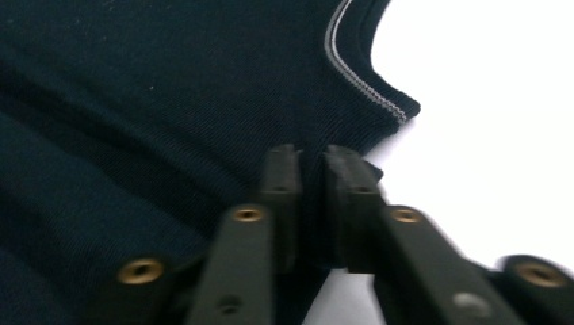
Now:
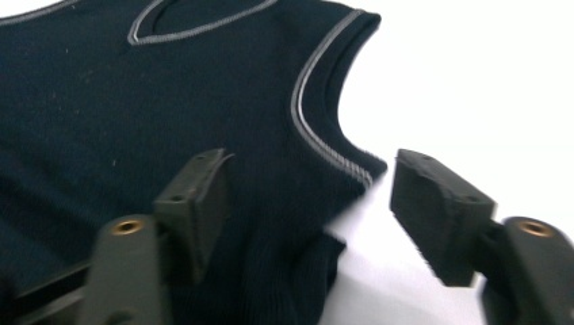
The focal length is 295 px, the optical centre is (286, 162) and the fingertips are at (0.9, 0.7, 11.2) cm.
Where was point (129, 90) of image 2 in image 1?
[157, 20]
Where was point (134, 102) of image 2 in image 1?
[163, 32]
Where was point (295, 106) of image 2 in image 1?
[329, 43]
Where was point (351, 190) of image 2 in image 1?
[386, 123]
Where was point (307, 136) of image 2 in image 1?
[343, 70]
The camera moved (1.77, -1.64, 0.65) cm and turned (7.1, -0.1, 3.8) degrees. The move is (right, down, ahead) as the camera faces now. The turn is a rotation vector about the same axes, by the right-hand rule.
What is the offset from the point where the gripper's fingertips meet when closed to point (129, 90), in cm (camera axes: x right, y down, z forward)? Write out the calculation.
Match in image 1: (157, 20)
Lens distortion: small
With the camera's turn undone = (157, 20) rotated by (-7.1, 0.1, -3.8) degrees = (156, 71)
Disparity in x = 156 - 129 = 27 px
Pixels from centre = 156 - 286 = -130 px
Depth = (focal length * move right - pixels from centre * move ahead) / disparity = (295 * 1.77 - (-130) * 0.65) / 27 = (522.15 - (-84.5)) / 27 = 606.65 / 27 = 22.5 cm
Right of the camera = (x - centre x) * depth / focal length = (129 - 286) * 22.5 / 295 = -12.0 cm
Down from the camera = (y - centre y) * depth / focal length = (90 - 162) * 22.5 / 295 = -5.5 cm
Offset = (right, down, depth) - fingertips = (-12.0, -5.5, 22.5) - (0.9, 0.7, 11.2) = (-12.9, -6.2, 11.3) cm
If I closed now, would that point be between the fingertips? no
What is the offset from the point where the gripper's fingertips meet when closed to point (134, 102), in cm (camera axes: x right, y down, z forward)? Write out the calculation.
Match in image 1: (163, 32)
Lens distortion: small
With the camera's turn undone = (163, 32) rotated by (-7.1, 0.1, -3.8) degrees = (162, 82)
Disparity in x = 162 - 134 = 28 px
Pixels from centre = 162 - 286 = -124 px
Depth = (focal length * move right - pixels from centre * move ahead) / disparity = (295 * 1.77 - (-124) * 0.65) / 28 = (522.15 - (-80.6)) / 28 = 602.75 / 28 = 21.5 cm
Right of the camera = (x - centre x) * depth / focal length = (134 - 286) * 21.5 / 295 = -11.1 cm
Down from the camera = (y - centre y) * depth / focal length = (102 - 162) * 21.5 / 295 = -4.4 cm
Offset = (right, down, depth) - fingertips = (-11.1, -4.4, 21.5) - (0.9, 0.7, 11.2) = (-12.0, -5.1, 10.3) cm
If I closed now, would that point be between the fingertips? no
